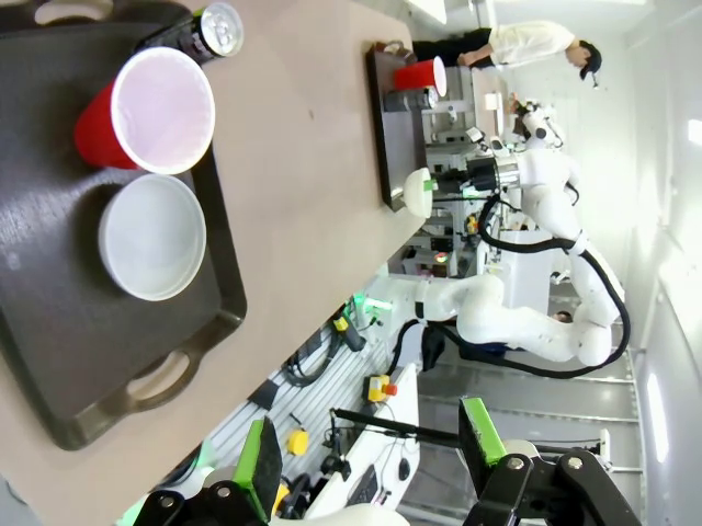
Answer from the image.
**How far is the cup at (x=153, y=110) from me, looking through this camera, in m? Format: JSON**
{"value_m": 0.298}

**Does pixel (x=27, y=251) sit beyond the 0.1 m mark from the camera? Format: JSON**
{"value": true}

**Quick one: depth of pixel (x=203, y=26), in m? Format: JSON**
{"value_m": 0.308}

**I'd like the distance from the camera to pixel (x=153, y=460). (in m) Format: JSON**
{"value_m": 0.415}

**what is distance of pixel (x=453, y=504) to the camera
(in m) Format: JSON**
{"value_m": 2.803}

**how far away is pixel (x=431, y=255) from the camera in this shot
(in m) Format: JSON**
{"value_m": 2.993}

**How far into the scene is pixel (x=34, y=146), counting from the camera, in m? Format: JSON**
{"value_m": 0.255}

